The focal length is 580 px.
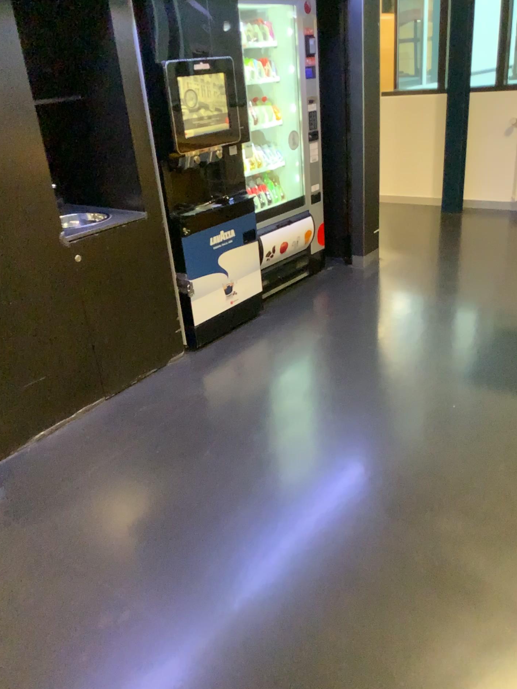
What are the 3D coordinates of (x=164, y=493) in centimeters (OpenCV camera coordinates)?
(-36, 57, 223)

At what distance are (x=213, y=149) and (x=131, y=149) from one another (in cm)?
47

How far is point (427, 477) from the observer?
2.19 meters

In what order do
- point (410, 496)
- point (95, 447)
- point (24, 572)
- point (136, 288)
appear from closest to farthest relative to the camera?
point (24, 572) → point (410, 496) → point (95, 447) → point (136, 288)

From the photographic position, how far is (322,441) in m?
2.45

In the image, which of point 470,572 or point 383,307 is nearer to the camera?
point 470,572

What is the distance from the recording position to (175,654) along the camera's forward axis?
161 centimetres

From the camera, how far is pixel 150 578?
1863 millimetres

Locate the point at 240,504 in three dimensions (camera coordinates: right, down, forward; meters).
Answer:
(-0.07, 0.59, 2.14)

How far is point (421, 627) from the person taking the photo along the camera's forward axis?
162 cm

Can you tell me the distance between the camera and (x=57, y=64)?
2842 millimetres

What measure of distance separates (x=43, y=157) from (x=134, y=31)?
0.87 metres

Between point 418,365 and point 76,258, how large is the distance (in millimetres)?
1755

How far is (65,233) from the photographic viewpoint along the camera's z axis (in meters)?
2.55

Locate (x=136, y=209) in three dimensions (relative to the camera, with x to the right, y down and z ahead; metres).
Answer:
(-0.60, -0.67, 2.87)

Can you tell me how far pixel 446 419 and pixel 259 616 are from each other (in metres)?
1.24

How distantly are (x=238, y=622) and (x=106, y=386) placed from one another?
1.53 m

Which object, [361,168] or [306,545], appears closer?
[306,545]

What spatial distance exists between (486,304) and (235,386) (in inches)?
67.1

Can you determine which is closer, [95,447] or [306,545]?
[306,545]

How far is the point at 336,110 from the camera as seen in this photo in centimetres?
399

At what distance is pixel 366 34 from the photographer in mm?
3796

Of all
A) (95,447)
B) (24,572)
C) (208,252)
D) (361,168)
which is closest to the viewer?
(24,572)
